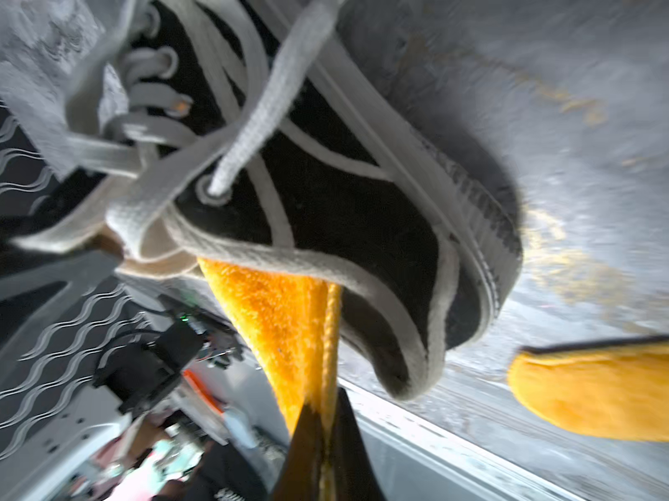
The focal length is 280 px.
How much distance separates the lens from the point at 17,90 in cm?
32.6

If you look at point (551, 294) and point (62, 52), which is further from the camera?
point (62, 52)

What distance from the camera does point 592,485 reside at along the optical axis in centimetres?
20.6

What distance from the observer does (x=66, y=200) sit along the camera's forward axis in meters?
0.08

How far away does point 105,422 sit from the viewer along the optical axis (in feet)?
1.12

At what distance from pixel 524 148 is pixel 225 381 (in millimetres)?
650

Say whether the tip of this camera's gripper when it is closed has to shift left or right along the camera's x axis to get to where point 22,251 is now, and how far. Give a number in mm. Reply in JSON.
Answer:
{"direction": "left", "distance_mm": 85}

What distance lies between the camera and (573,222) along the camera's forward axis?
0.399ft

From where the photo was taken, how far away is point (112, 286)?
0.60 m

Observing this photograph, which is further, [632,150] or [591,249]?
[591,249]

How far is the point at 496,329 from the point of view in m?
0.17

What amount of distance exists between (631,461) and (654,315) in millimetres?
115

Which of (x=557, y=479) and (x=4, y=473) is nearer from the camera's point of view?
(x=557, y=479)

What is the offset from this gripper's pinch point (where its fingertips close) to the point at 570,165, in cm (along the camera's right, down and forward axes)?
(9.4, -8.0, 1.6)

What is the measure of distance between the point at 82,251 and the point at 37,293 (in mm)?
23

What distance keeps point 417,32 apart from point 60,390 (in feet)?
2.69

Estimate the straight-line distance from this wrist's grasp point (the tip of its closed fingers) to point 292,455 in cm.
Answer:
3.1

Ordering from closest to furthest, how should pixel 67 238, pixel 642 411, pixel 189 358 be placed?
pixel 67 238 → pixel 642 411 → pixel 189 358

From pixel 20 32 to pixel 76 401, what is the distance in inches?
14.95

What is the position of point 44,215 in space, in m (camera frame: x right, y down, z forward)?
(-0.081, -0.009, 0.076)

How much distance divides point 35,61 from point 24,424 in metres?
0.62

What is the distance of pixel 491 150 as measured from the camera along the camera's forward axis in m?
0.12

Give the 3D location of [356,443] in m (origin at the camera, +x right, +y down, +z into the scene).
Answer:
(0.005, 0.044, 0.070)

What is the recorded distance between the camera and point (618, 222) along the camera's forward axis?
0.375 ft

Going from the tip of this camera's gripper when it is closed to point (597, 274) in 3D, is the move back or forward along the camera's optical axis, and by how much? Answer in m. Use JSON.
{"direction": "forward", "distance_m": 0.032}

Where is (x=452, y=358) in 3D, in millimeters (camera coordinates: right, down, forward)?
(85, 72, 206)

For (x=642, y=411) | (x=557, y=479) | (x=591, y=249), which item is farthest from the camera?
(x=557, y=479)
